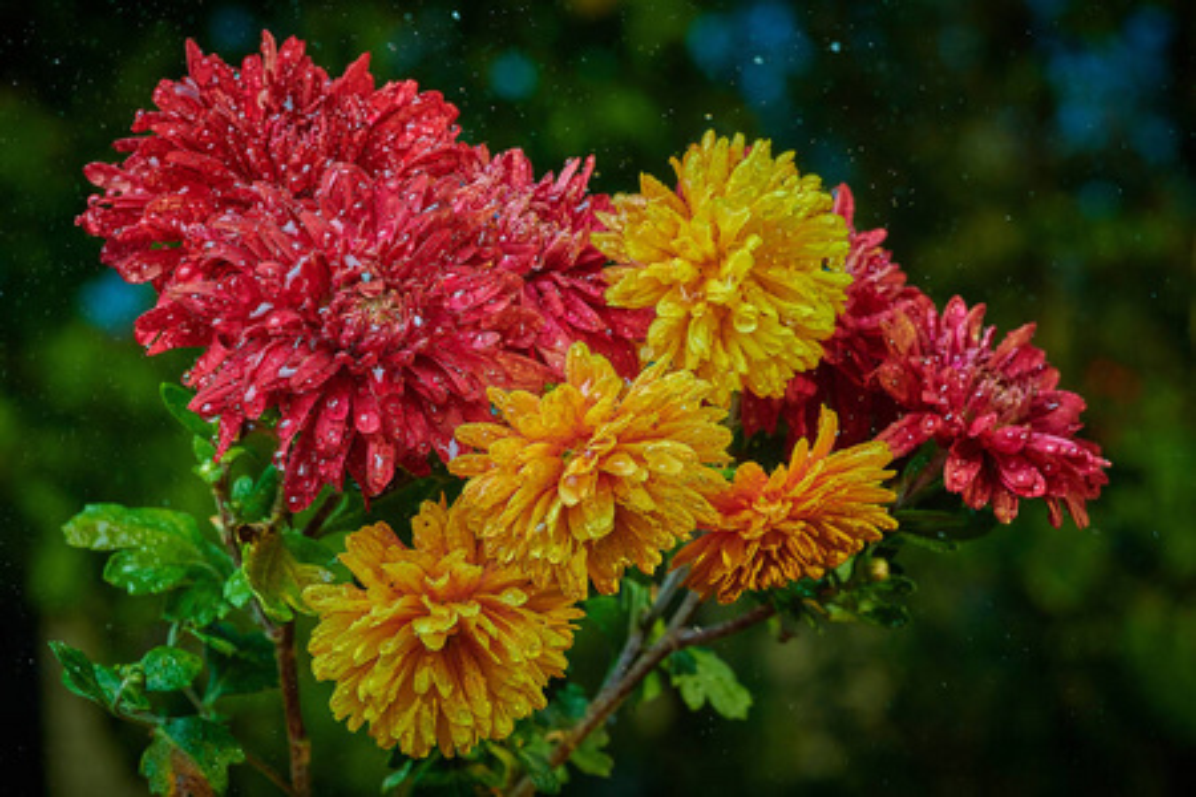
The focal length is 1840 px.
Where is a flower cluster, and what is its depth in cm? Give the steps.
Location: (543, 370)
Edges: (104, 259), (1093, 498)
Size in pixels = √((1093 − 104)² + (498 − 259)²) = 1017 px
Physical size ≈ 19.4 cm
Distance from the camera = focal length × physical size ÷ size in pixels = 1840 × 19.4 ÷ 1017 = 35.1 cm
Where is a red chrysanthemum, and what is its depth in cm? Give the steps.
Location: (346, 325)
Edges: (139, 320), (532, 325)
Size in pixels = √((532 − 139)² + (325 − 320)²) = 393 px
Physical size ≈ 7.2 cm
Distance from the camera = focal length × physical size ÷ size in pixels = 1840 × 7.2 ÷ 393 = 33.7 cm
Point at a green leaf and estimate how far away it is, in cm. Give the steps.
Location: (158, 556)
Edges: (75, 516), (227, 604)
Size in pixels = √((227 − 75)² + (604 − 516)²) = 176 px
Physical size ≈ 3.9 cm
Distance from the camera = focal length × physical size ÷ size in pixels = 1840 × 3.9 ÷ 176 = 40.8 cm
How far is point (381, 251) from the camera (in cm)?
33.8
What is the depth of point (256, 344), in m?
0.335
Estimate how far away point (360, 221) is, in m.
0.343
